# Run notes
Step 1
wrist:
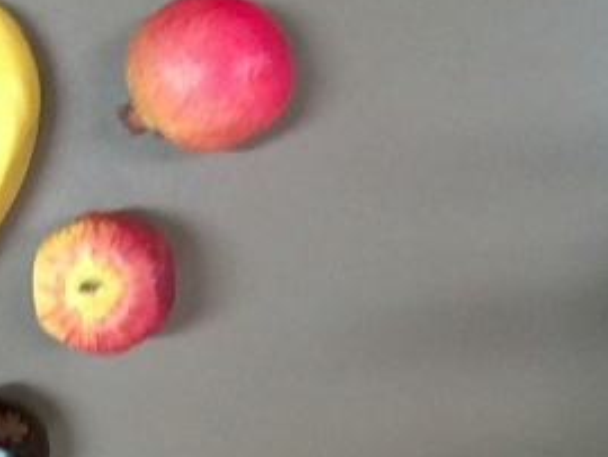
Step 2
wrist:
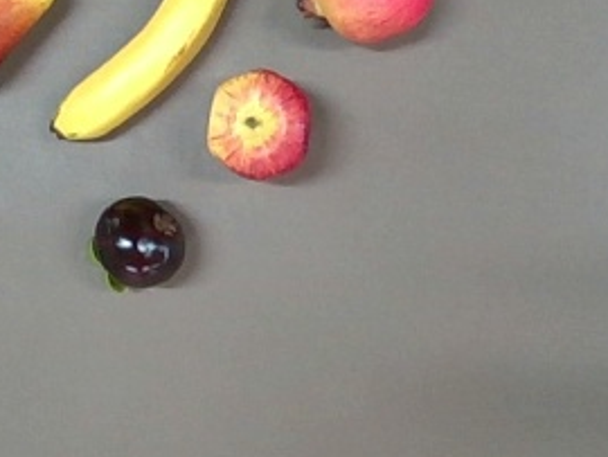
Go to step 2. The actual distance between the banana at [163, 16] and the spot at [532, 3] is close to 24 cm.
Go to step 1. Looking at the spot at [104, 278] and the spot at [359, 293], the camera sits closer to the spot at [104, 278].
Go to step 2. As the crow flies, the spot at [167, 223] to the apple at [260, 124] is 9 cm.
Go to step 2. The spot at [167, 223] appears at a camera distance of 57 cm.
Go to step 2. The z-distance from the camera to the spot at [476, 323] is 61 cm.
